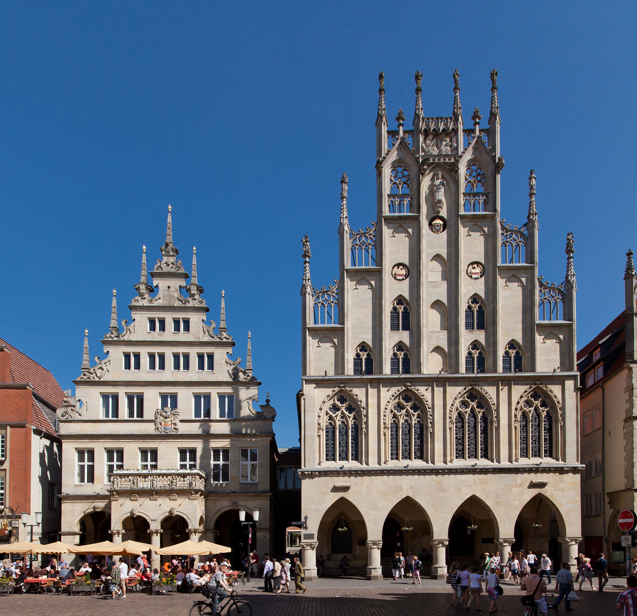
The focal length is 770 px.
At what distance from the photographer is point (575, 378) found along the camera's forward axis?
4378cm

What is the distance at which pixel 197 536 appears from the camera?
44625mm

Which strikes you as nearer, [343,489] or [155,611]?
[155,611]

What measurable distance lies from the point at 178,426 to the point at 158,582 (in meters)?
14.7

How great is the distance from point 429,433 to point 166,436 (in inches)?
666

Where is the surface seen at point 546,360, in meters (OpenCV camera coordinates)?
(13.07, 3.03, 44.22)

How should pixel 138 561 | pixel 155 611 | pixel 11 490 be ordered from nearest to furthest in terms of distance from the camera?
pixel 155 611 → pixel 138 561 → pixel 11 490

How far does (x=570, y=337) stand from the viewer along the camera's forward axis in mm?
44156

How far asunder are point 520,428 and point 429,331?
7476mm

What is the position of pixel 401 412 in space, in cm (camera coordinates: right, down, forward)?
(471, 592, 4366)

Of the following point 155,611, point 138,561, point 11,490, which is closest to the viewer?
point 155,611

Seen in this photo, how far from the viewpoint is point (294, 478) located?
62.9m

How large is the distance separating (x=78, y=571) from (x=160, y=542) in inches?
357

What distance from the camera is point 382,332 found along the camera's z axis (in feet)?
145

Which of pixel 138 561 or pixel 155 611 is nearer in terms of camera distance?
pixel 155 611

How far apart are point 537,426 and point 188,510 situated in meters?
20.6

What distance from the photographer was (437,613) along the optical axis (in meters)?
26.3

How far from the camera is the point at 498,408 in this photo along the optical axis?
4344cm

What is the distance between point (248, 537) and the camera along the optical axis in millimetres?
41469

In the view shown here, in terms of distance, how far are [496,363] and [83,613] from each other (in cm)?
2619

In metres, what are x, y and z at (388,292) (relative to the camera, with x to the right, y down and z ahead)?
(4.07, -0.89, 45.06)

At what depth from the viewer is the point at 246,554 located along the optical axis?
48.7 metres

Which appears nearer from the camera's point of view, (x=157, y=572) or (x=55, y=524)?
(x=157, y=572)
